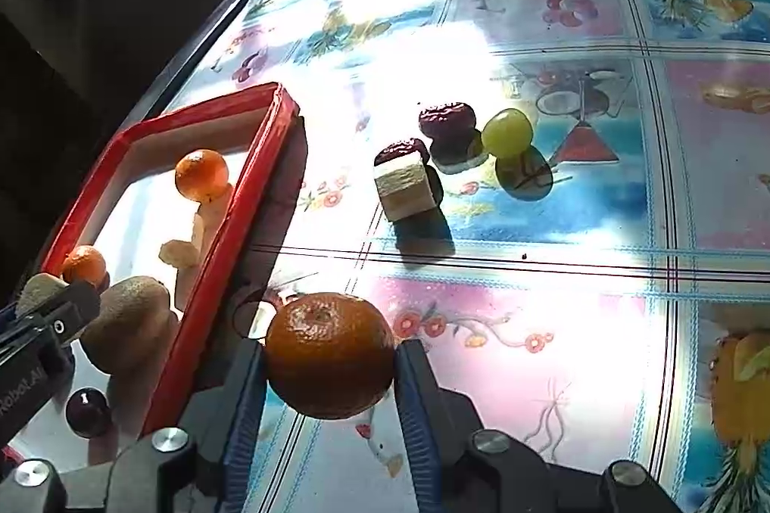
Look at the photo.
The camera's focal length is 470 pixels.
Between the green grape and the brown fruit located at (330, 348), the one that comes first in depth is the brown fruit.
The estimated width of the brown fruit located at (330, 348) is 3 centimetres.
